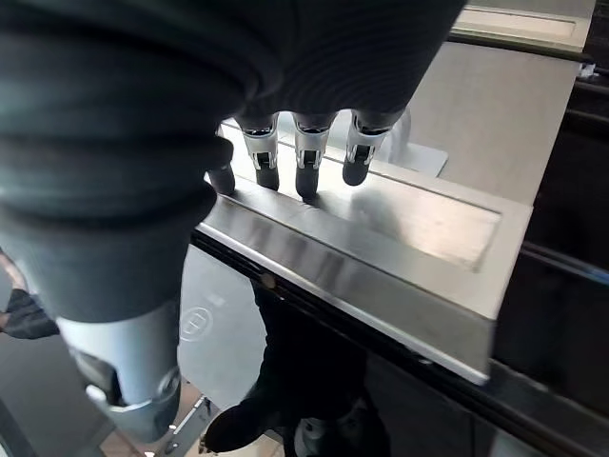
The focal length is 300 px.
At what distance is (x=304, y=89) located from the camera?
0.081m

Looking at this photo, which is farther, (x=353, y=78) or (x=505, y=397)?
(x=505, y=397)

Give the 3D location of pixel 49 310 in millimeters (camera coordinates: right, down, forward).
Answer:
(-53, 15, 67)

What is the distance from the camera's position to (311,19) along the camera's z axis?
57 millimetres

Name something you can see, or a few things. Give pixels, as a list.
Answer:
- dishwasher door (381, 248)

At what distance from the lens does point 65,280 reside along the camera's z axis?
5.3 centimetres

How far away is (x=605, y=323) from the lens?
14.1 cm

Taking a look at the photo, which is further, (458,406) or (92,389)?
(458,406)

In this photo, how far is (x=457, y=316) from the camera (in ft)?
0.395

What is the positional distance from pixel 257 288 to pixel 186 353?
0.049 meters

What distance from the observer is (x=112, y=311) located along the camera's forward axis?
0.067m

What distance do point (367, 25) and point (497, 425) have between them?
158 millimetres

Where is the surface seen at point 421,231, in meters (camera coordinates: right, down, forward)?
(0.066, -0.006, 0.150)

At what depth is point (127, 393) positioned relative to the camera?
8.0cm

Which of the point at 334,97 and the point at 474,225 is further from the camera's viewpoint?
the point at 474,225

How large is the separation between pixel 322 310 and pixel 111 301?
3.66 inches

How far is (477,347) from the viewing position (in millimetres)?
110

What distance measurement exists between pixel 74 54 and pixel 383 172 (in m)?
0.162
